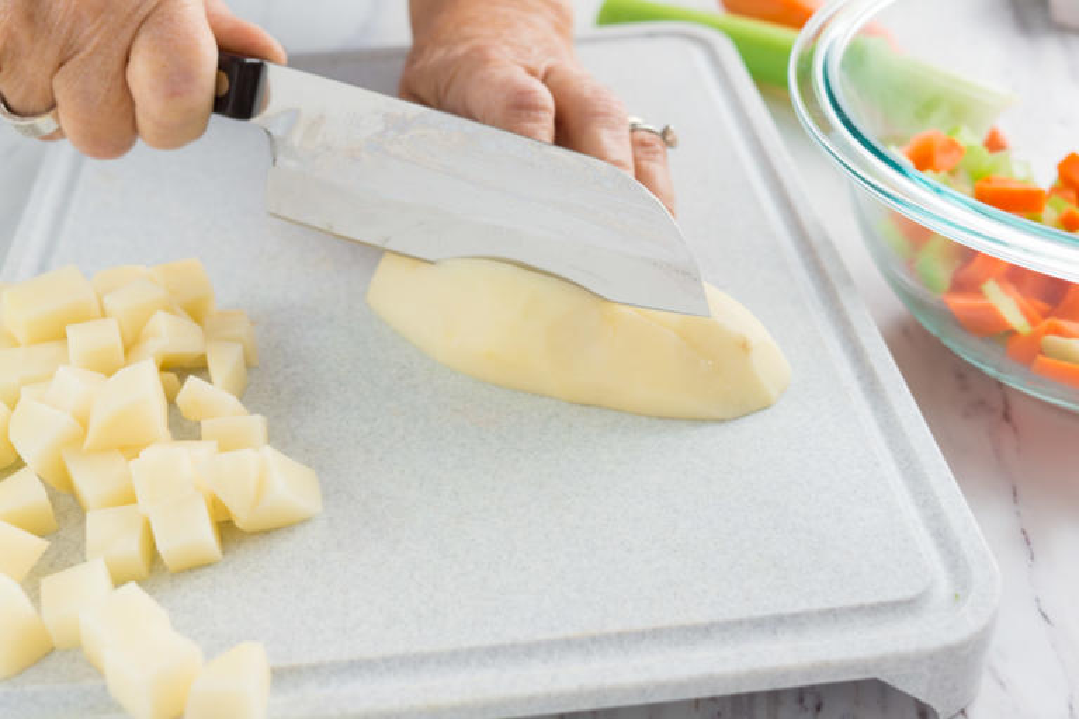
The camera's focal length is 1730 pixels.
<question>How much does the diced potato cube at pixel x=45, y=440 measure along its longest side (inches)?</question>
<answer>1 inch</answer>
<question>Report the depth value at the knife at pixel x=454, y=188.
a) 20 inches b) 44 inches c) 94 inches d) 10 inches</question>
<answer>a</answer>
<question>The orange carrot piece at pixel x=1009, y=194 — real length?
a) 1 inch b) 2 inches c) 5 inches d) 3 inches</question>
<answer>a</answer>
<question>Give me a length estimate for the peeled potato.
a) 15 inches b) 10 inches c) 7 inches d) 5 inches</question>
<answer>d</answer>
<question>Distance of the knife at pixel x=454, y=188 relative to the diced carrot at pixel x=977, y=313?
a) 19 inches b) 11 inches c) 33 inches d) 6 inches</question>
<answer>d</answer>
